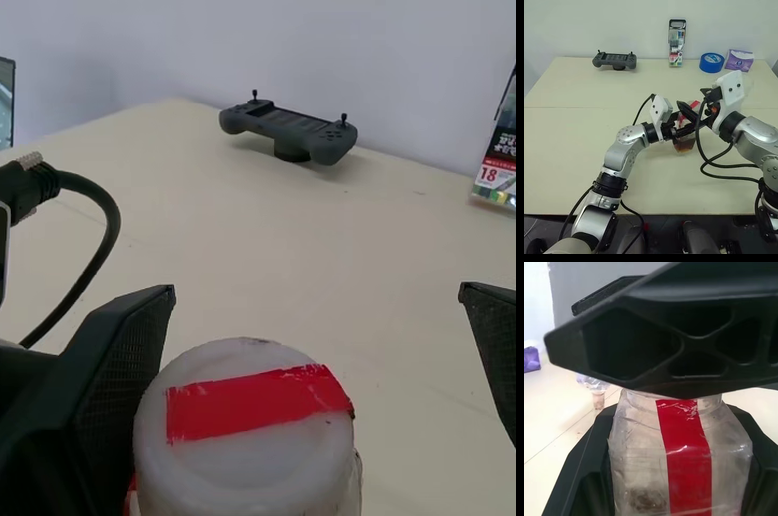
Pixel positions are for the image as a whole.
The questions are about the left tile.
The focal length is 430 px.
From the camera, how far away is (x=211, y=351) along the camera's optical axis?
0.276ft

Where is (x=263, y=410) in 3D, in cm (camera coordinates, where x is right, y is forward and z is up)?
(0.1, 7.1, -2.5)

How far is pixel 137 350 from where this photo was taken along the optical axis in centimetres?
8.0

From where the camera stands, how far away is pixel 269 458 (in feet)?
0.218

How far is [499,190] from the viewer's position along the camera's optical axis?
502 millimetres

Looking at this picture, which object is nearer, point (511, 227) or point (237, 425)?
point (237, 425)

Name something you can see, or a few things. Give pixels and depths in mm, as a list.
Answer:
- cap (248, 425): 69 mm

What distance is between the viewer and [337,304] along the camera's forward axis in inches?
15.08

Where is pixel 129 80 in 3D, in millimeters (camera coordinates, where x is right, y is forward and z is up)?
(-273, 912, 379)

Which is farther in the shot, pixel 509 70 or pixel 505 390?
pixel 509 70

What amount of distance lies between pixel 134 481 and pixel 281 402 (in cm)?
3.0

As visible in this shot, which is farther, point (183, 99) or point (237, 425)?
point (183, 99)

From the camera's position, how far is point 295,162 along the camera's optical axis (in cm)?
62.5

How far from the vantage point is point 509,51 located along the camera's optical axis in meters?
0.503

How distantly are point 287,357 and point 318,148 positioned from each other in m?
0.501

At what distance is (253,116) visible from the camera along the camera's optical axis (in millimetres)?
626

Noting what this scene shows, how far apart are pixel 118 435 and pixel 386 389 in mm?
274
